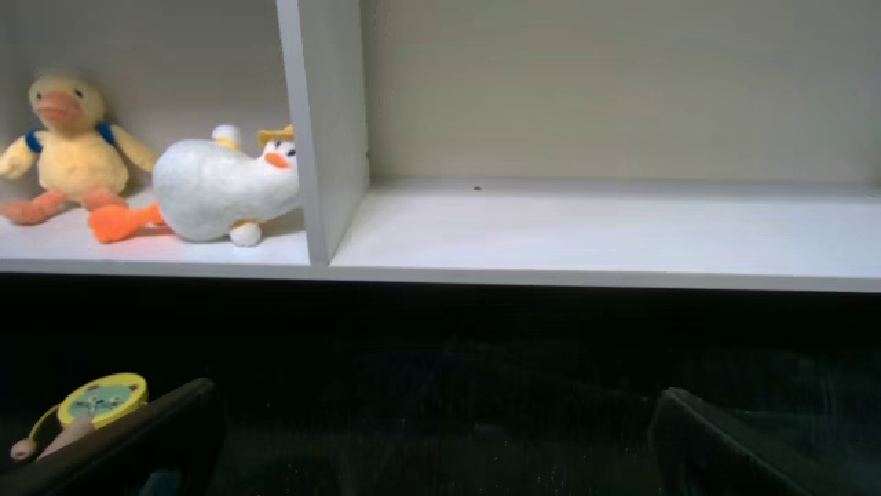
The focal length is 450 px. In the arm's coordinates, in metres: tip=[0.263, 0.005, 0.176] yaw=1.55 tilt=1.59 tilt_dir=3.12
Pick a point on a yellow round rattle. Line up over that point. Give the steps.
Yellow round rattle: pixel (95, 404)
Where the gripper would land: below the picture
Gap right in the picture ≈ -0.237 m
Gap up in the picture ≈ 0.143 m
Picture right, in the arm's axes = (cos(yaw), sin(yaw)) = (cos(1.55), sin(1.55)) = (0.021, 1.000)
Picture up, in the arm's axes = (-sin(yaw), cos(yaw)) = (-1.000, 0.021)
Move = gap right × picture right + gap up × picture up = -0.237 × (0.021, 1.000) + 0.143 × (-1.000, 0.021) = (-0.148, -0.234) m
New position = tip + move = (0.263, 0.005) + (-0.148, -0.234) = (0.115, -0.229) m
Length of the move = √((-0.148)² + (-0.234)²) = 0.277 m
Lined up to begin with (within 0.02 m)? 0.277 ≥ 0.02, so no
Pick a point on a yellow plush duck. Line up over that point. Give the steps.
Yellow plush duck: pixel (58, 145)
Where the gripper would land: below the picture
Gap right in the picture ≈ -0.331 m
Gap up in the picture ≈ 0.302 m
Picture right, in the arm's axes = (cos(yaw), sin(yaw)) = (cos(1.55), sin(1.55)) = (0.021, 1.000)
Picture up, in the arm's axes = (-sin(yaw), cos(yaw)) = (-1.000, 0.021)
Move = gap right × picture right + gap up × picture up = -0.331 × (0.021, 1.000) + 0.302 × (-1.000, 0.021) = (-0.309, -0.325) m
New position = tip + move = (0.263, 0.005) + (-0.309, -0.325) = (-0.046, -0.320) m
Length of the move = √((-0.309)² + (-0.325)²) = 0.448 m
Lined up to begin with (within 0.02 m)? 0.448 ≥ 0.02, so no
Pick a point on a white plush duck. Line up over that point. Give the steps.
White plush duck: pixel (220, 186)
Where the gripper would land: below the picture
Gap right in the picture ≈ -0.163 m
Gap up in the picture ≈ 0.236 m
Picture right, in the arm's axes = (cos(yaw), sin(yaw)) = (cos(1.55), sin(1.55)) = (0.021, 1.000)
Picture up, in the arm's axes = (-sin(yaw), cos(yaw)) = (-1.000, 0.021)
Move = gap right × picture right + gap up × picture up = -0.163 × (0.021, 1.000) + 0.236 × (-1.000, 0.021) = (-0.239, -0.158) m
New position = tip + move = (0.263, 0.005) + (-0.239, -0.158) = (0.024, -0.153) m
Length of the move = √((-0.239)² + (-0.158)²) = 0.287 m
Lined up to begin with (within 0.02 m)? 0.287 ≥ 0.02, so no
